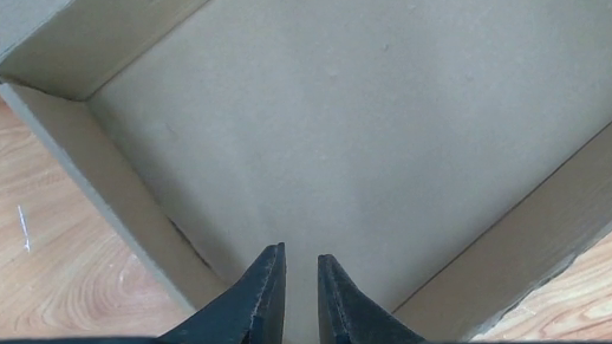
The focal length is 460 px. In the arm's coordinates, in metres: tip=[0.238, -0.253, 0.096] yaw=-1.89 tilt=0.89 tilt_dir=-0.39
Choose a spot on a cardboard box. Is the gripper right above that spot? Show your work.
Cardboard box: at (395, 97)
Spot straight below the gripper: (286, 241)
Error right in the picture ≈ 0.054 m
Error up in the picture ≈ 0.074 m
Picture right, in the arm's axes = (cos(yaw), sin(yaw)) = (cos(-1.89), sin(-1.89)) = (-0.314, -0.949)
Picture up, in the arm's axes = (-sin(yaw), cos(yaw)) = (0.949, -0.314)
Move = error right × picture right + error up × picture up = 0.054 × (-0.314, -0.949) + 0.074 × (0.949, -0.314) = (0.053, -0.074) m
New position = tip + move = (0.238, -0.253) + (0.053, -0.074) = (0.291, -0.327) m
Distance to move = √(0.053² + (-0.074)²) = 0.091 m
Lined up (within 0.02 m)? 0.091 ≥ 0.02, so no
